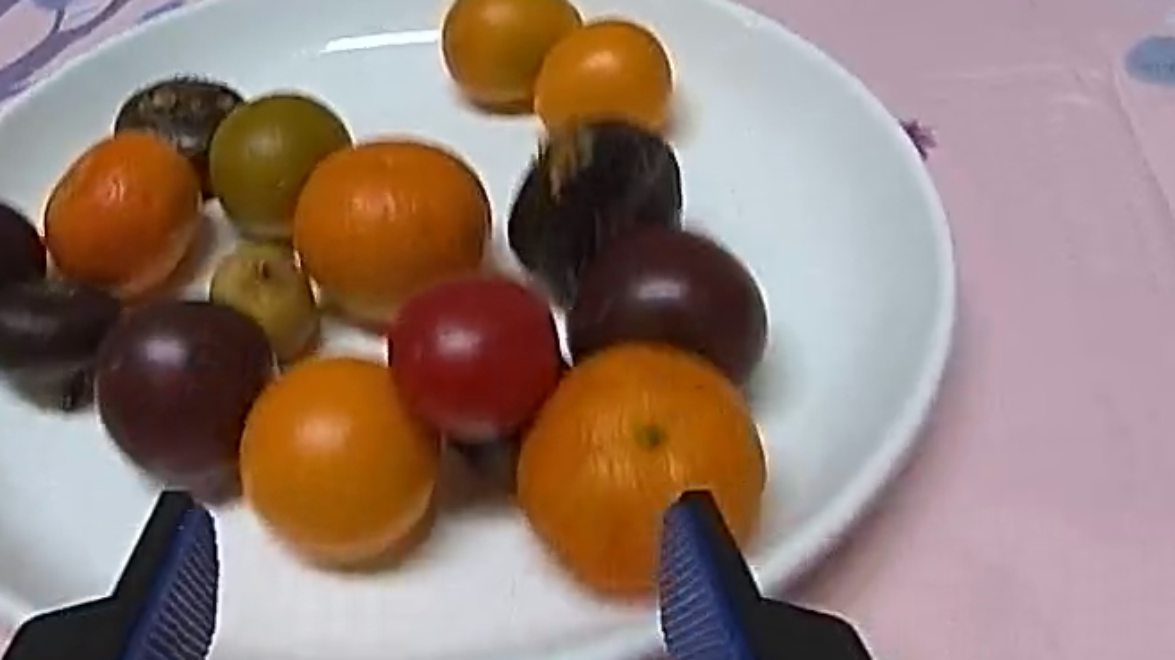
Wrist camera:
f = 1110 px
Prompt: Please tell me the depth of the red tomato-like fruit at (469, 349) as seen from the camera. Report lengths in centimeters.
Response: roughly 18.7 centimeters

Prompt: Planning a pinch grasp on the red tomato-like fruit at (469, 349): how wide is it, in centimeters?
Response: roughly 2.9 centimeters

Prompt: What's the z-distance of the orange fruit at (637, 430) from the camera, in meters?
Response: roughly 0.180 meters

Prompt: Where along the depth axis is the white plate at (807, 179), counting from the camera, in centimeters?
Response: roughly 27.3 centimeters

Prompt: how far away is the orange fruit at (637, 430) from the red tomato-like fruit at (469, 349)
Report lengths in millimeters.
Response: roughly 32 millimeters

